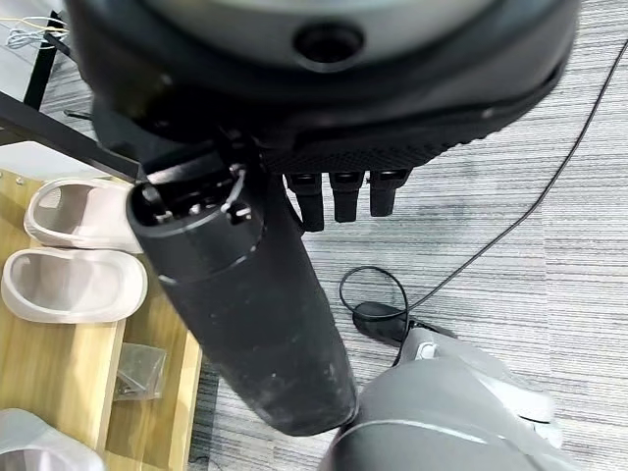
Input: At what distance from the camera does the point at (497, 332) appear? Reply in plain English.
Output: Somewhere near 52.5cm.
Input: At what distance from the camera does the point at (596, 381) appear? Reply in plain English.
Output: Somewhere near 47.2cm.
Input: At what distance from the camera does the point at (65, 345) appear? Reply in plain English.
Output: Somewhere near 39.5cm.
Input: At what distance from the camera does the point at (566, 422) appear? Reply in plain English.
Output: Somewhere near 47.7cm.
Input: At what distance from the camera does the point at (33, 141) appear? Reply in plain English.
Output: Somewhere near 28.8cm.
